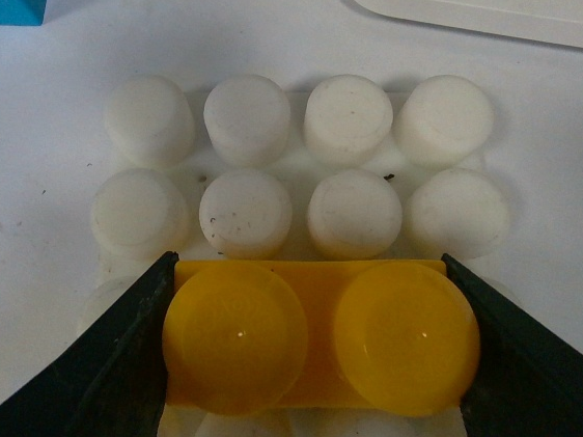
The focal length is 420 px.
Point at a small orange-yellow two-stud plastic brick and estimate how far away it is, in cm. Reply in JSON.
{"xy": [381, 333], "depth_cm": 6.9}
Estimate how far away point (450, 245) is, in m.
0.11
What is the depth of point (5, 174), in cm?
12.8
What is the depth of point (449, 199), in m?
0.11
